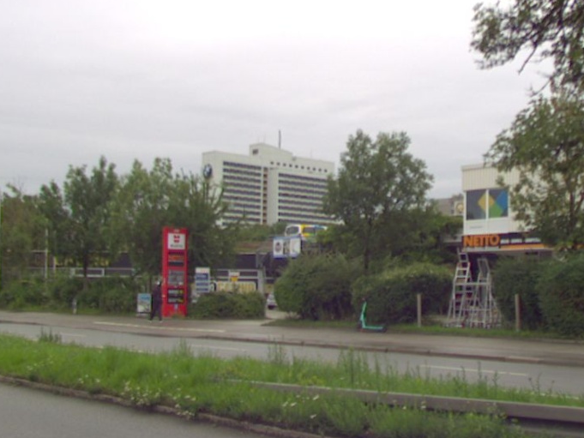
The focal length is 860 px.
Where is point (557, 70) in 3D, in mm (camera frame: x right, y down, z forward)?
(2115, -1144, 6845)

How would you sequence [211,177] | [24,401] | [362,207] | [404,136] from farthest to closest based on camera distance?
[211,177], [362,207], [404,136], [24,401]

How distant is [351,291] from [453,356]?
1188 centimetres

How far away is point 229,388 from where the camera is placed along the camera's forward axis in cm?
880

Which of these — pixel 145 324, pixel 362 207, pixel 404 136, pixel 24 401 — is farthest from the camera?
pixel 145 324

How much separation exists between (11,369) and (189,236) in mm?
31146

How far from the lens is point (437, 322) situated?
31566 mm

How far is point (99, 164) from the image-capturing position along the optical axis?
51.5m

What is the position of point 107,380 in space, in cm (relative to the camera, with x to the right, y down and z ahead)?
(-230, 195, 1059)

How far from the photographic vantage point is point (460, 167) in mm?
45560

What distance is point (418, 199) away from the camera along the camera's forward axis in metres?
34.4

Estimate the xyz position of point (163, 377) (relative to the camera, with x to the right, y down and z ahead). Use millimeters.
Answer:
(-1522, 1824, 10054)

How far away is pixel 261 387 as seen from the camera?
27.7 feet

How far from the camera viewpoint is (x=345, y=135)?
34028 mm

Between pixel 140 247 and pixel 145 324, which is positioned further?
pixel 140 247

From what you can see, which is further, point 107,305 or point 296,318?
point 107,305

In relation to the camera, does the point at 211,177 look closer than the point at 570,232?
No

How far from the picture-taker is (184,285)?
144ft

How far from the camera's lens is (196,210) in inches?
1791

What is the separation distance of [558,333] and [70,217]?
3202 centimetres

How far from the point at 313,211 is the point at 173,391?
24540 millimetres

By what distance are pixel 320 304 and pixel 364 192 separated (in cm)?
492

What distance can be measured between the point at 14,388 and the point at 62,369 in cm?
83
